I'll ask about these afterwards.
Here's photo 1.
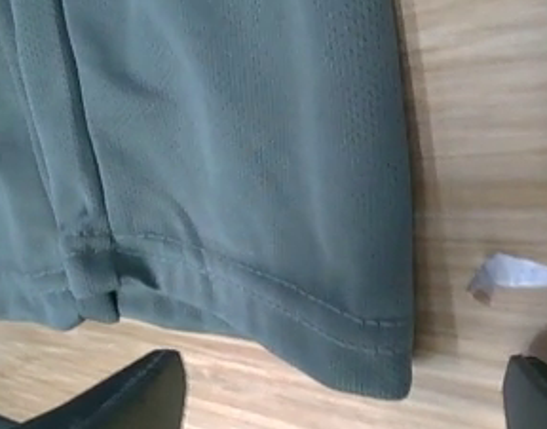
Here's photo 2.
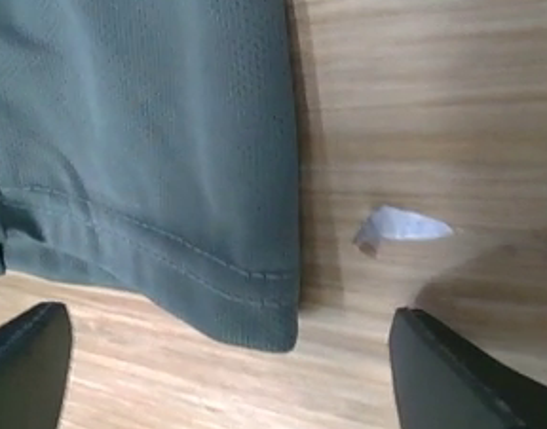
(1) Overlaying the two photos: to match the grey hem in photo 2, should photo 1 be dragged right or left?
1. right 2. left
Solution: 2.
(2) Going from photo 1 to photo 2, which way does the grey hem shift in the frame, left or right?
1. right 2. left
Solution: 2.
